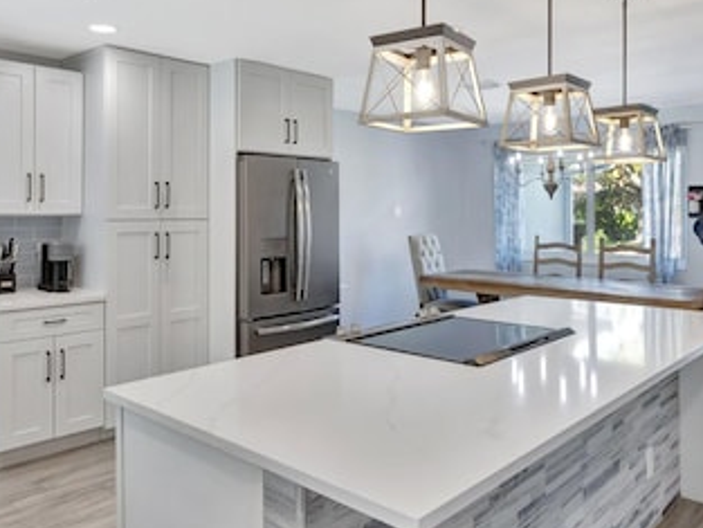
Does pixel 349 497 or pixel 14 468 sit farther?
pixel 14 468

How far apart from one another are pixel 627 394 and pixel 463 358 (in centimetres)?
48

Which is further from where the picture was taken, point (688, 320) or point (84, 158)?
point (84, 158)

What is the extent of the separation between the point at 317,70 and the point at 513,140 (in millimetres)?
2149

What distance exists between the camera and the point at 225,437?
1392mm

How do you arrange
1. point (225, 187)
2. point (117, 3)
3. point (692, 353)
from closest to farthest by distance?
point (692, 353) → point (117, 3) → point (225, 187)

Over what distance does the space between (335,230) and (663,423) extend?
225cm

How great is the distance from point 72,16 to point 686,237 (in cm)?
583

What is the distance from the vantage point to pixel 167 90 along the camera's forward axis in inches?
155

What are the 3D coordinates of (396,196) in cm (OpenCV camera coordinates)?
(46, -74, 710)

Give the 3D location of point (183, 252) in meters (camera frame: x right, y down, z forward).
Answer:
(-1.08, -0.08, 4.12)

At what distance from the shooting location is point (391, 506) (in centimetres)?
110

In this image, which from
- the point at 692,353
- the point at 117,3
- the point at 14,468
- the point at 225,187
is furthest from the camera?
the point at 225,187

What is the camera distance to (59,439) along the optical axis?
363cm

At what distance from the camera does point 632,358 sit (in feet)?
7.15

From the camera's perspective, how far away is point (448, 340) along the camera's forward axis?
2.42m

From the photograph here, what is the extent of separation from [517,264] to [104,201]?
500 cm

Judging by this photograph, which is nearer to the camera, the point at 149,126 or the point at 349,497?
the point at 349,497

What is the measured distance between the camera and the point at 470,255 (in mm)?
8021

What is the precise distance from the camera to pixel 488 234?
25.8 ft

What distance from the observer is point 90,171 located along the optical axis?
3.79m

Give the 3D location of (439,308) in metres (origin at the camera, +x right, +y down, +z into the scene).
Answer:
(0.74, 0.37, 5.88)

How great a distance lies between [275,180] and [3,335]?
5.92 ft
